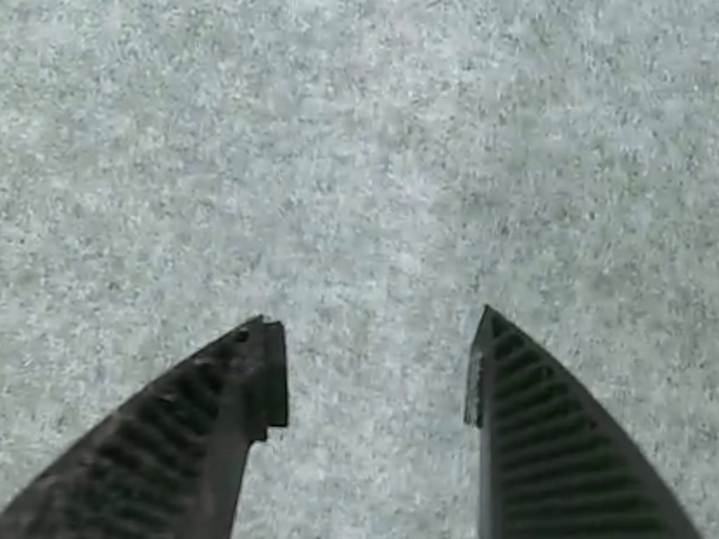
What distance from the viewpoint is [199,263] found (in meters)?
0.244

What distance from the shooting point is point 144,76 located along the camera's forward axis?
0.801 ft

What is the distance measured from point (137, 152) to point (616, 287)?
15.9cm

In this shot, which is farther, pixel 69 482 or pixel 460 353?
pixel 460 353

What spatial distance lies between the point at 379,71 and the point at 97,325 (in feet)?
0.393

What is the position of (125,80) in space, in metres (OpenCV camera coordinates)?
(-0.074, -0.060, 0.244)

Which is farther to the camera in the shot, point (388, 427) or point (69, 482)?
point (388, 427)

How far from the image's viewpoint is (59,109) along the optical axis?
241mm

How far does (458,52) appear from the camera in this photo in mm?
254

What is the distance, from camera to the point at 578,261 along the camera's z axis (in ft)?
0.844

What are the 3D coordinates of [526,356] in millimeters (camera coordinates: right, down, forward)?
(26, 13, 124)

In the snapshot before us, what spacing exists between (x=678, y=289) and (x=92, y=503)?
0.217m

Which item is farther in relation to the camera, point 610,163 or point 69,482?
point 610,163

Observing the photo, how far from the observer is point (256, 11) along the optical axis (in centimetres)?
24.8

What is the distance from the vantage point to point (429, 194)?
25.2cm

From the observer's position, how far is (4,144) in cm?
23.9

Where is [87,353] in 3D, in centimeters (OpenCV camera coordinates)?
(-8.4, 2.6, 24.0)

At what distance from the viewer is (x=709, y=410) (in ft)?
0.856

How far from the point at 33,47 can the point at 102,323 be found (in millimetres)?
90

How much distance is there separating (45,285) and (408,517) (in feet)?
0.437

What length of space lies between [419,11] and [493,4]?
2.5 centimetres
